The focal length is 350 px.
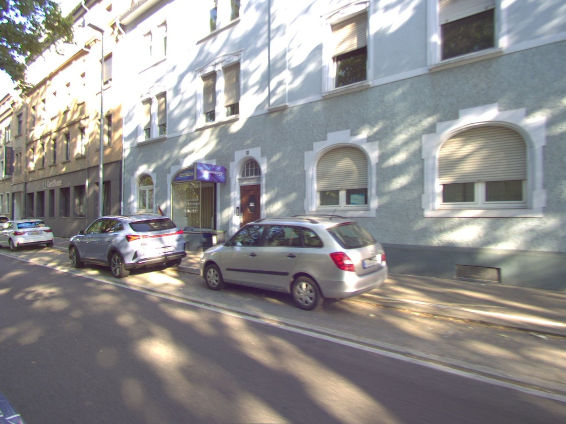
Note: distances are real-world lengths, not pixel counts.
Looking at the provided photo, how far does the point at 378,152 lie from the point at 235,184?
546cm

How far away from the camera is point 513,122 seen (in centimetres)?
767

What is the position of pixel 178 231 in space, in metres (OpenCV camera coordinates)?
(-2.93, 0.53, 9.77)

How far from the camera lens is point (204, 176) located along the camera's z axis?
40.1 feet

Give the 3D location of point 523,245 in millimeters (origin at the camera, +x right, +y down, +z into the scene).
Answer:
(4916, 663, 7509)

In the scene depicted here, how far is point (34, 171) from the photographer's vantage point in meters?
27.4

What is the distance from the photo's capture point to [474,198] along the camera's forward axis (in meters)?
8.60

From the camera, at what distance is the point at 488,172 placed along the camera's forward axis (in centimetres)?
809

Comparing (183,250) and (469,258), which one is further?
(183,250)

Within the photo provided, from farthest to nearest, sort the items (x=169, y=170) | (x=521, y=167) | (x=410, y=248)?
(x=169, y=170) > (x=410, y=248) > (x=521, y=167)

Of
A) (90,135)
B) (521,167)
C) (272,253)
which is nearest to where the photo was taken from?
(272,253)

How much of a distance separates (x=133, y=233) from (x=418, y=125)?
756cm

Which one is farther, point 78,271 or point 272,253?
point 78,271

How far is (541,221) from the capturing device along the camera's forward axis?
7341 mm

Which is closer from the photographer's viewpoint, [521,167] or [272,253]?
[272,253]

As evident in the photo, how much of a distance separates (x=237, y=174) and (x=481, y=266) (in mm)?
8121

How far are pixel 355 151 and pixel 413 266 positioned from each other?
339cm

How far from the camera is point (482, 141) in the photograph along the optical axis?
26.8 feet

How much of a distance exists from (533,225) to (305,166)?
5.80 m

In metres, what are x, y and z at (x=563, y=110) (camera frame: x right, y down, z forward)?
(5.42, -1.92, 7.14)

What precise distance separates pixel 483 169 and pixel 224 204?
27.4ft

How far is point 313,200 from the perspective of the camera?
1077cm

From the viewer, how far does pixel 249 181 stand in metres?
12.6
